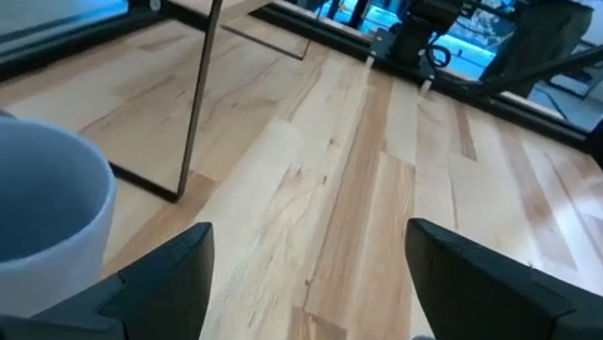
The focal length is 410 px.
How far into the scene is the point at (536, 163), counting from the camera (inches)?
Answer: 24.6 inches
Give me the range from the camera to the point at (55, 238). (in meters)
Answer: 0.210 meters
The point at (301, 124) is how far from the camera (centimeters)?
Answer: 48.0 centimeters
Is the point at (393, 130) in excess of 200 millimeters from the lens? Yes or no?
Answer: yes
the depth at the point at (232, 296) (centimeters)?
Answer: 26.3 centimeters
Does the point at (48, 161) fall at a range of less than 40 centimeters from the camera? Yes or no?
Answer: yes
